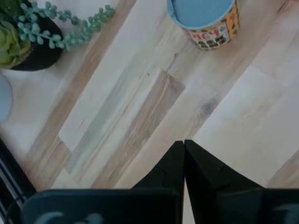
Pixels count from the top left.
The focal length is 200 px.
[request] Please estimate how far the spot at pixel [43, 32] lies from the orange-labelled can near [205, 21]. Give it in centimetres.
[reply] Approximately 22.6 centimetres.
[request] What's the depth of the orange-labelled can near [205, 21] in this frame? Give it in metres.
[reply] Depth: 0.175 metres.
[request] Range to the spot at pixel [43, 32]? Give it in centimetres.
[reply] It's about 28.6 centimetres away.
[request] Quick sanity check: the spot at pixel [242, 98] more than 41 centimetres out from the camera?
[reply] no
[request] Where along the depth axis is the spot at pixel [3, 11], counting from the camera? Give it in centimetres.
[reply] Approximately 26.9 centimetres.
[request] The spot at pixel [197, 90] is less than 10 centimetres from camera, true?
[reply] no
